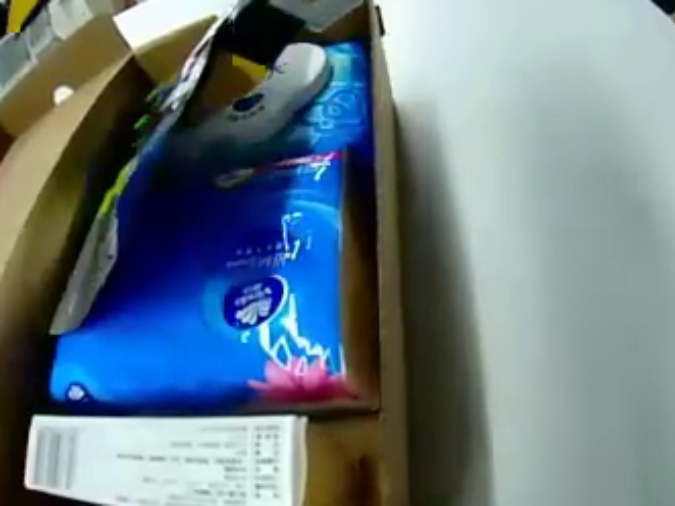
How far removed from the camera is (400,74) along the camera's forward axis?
0.298 meters

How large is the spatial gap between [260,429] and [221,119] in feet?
0.480

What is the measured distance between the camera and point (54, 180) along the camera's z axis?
0.603 feet

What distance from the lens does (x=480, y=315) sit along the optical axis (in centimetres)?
17.8

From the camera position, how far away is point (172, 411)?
0.132 m

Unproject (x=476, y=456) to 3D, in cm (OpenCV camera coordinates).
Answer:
(5.2, 7.6, 14.4)

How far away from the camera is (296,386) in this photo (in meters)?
0.122

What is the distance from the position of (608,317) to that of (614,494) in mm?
78

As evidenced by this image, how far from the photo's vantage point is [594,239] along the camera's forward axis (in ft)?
0.611

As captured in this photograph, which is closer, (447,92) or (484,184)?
(484,184)

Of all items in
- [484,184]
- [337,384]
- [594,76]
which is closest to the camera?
[337,384]

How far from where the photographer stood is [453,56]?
30.3 centimetres

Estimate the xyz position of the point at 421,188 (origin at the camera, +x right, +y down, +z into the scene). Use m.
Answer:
(0.044, -0.035, 0.227)

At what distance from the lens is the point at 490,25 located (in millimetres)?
329

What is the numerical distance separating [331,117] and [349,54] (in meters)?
0.057

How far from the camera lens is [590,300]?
6.65 inches

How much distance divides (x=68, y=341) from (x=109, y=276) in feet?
0.107

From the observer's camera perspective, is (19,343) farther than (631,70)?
No

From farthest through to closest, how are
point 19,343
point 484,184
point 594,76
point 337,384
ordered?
point 594,76 > point 484,184 > point 19,343 > point 337,384

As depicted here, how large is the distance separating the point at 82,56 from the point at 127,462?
0.879 ft

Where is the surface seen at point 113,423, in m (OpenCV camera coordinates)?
(-0.075, 0.051, 0.118)

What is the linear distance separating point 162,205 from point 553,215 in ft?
0.612

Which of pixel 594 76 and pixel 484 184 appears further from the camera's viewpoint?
pixel 594 76
